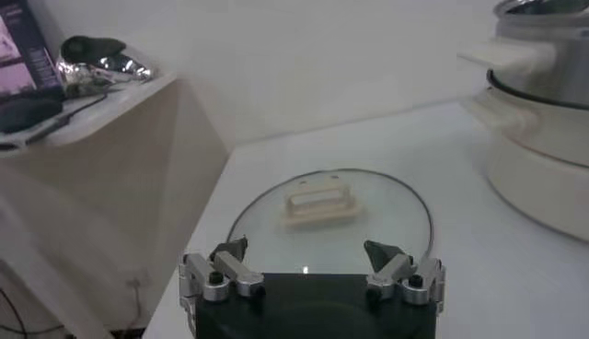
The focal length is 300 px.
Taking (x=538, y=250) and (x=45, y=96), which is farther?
(x=45, y=96)

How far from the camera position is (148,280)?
104.7 centimetres

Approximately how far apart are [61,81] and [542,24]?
0.792 metres

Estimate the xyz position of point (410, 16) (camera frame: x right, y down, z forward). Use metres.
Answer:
(0.226, -0.303, 0.590)

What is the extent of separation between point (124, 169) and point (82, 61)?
318 millimetres

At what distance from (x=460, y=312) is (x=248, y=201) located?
35.2 centimetres

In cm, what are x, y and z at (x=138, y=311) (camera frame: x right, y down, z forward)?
(-60.0, 53.6, 114.4)

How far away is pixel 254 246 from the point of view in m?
0.427

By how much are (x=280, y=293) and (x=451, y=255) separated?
268mm

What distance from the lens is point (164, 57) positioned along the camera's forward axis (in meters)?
0.664

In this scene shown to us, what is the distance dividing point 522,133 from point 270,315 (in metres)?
0.321

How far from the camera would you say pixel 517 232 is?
342 mm

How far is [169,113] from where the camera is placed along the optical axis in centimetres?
73.2

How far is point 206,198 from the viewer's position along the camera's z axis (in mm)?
853

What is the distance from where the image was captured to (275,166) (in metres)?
0.614

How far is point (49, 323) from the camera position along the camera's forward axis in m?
1.124

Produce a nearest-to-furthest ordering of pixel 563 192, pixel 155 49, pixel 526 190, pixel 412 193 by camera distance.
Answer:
pixel 563 192 → pixel 526 190 → pixel 412 193 → pixel 155 49

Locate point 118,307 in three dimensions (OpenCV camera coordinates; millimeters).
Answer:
(-670, 513, 1130)

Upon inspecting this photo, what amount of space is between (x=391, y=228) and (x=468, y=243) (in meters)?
0.088

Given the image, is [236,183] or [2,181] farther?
[2,181]

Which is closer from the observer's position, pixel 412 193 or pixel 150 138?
pixel 412 193

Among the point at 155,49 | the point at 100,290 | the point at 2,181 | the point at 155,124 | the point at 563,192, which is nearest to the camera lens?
the point at 563,192

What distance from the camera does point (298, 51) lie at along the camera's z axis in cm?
63.9
